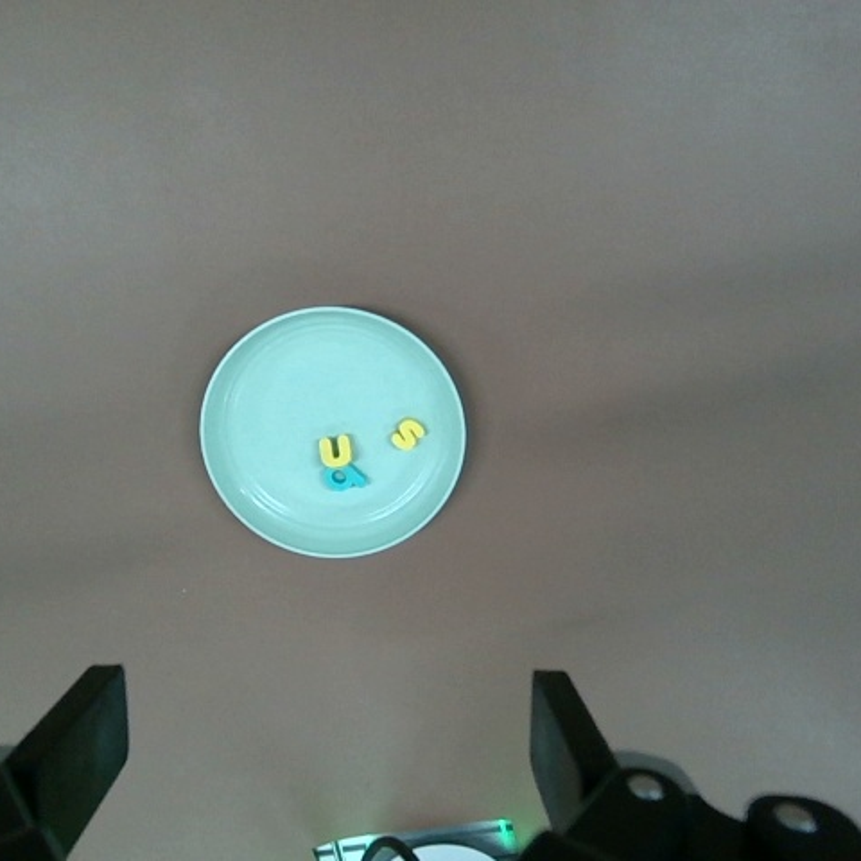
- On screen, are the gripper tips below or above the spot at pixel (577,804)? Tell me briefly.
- The gripper tips appear above the spot at pixel (577,804) in the frame.
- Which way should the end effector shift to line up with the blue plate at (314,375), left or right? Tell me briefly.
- Hmm, left.
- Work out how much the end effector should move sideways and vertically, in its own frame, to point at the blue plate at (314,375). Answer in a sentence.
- It's 3.6 centimeters left and 6.1 centimeters up.
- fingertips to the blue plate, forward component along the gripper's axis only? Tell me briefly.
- Looks like 36.9 centimeters.
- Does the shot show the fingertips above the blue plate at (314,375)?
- No.
